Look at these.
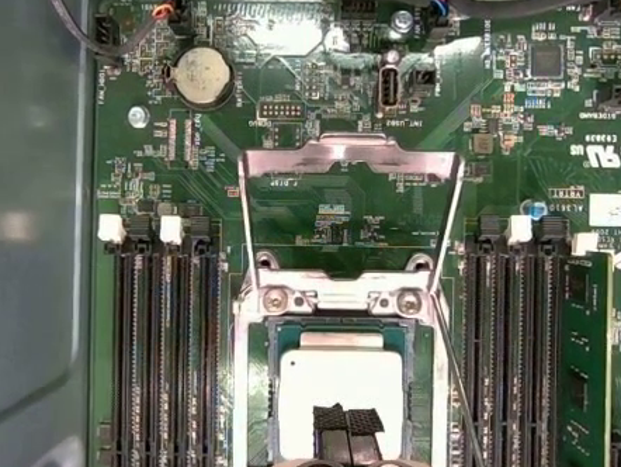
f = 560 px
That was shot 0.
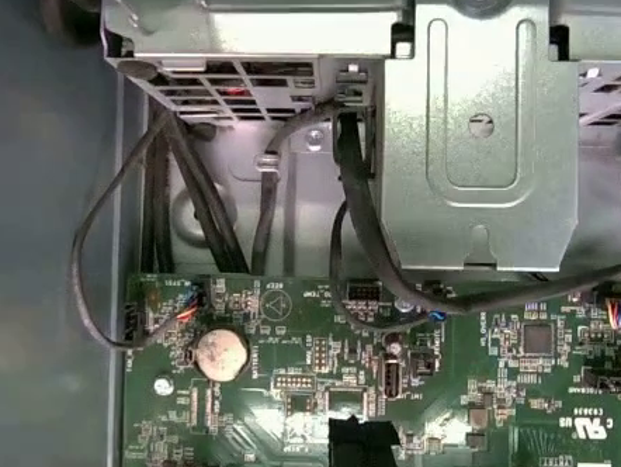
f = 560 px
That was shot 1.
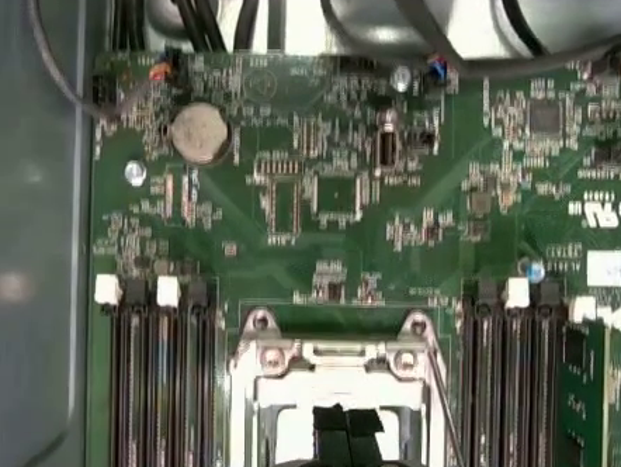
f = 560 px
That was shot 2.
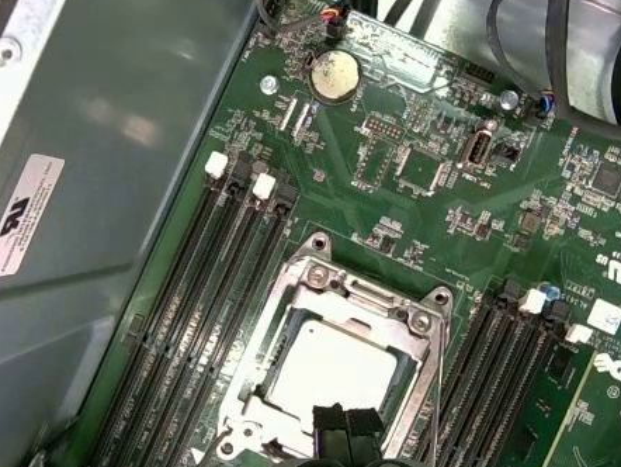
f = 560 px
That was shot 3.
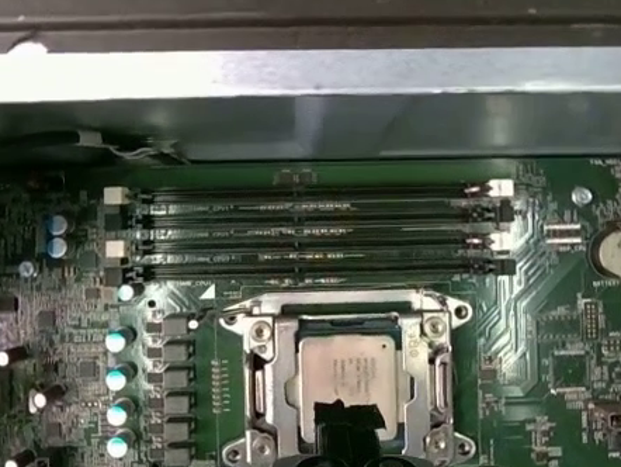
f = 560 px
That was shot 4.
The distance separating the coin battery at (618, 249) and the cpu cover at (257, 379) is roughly 15.5 cm.
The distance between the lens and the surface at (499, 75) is 7.9 cm.
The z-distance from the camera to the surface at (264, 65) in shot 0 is 19.8 cm.
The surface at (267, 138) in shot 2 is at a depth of 19.8 cm.
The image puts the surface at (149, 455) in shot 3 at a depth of 23.3 cm.
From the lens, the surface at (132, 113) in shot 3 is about 16.0 cm away.
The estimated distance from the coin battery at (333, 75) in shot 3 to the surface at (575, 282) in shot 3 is 13.3 cm.
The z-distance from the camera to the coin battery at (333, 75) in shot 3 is 22.6 cm.
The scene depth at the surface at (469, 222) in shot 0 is 19.7 cm.
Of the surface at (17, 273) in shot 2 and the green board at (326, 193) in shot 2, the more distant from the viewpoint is the green board at (326, 193) in shot 2.
